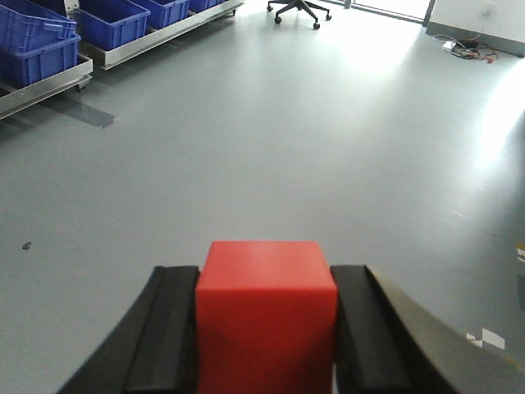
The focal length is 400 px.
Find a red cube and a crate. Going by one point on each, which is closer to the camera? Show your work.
Red cube: at (267, 293), depth ≈ 10.2 cm
Crate: at (102, 28), depth ≈ 214.1 cm
Depths: 10.2 < 214.1
Answer: red cube
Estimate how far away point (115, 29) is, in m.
2.154
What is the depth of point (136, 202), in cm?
161.0
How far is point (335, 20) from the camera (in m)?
3.979
